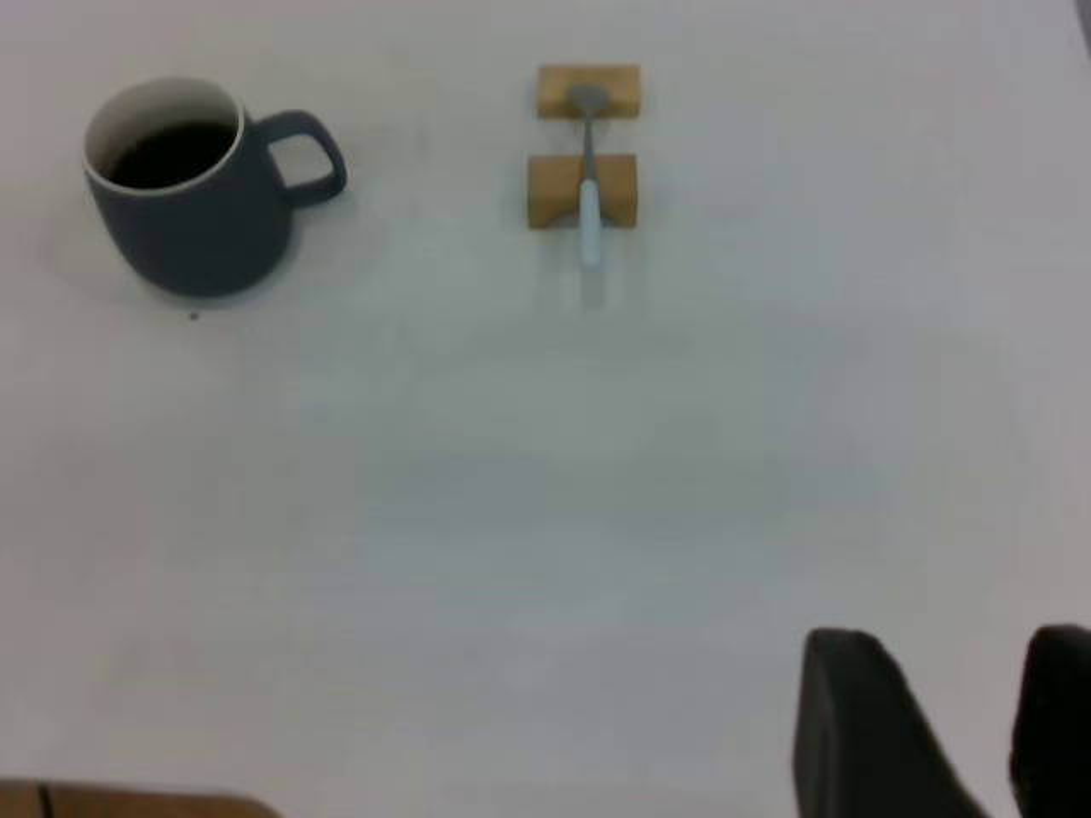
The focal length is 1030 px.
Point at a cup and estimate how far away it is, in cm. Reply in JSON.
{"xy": [179, 213], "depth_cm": 50.6}
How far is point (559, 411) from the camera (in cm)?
53.2
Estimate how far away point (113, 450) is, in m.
0.524
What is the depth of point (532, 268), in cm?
57.5
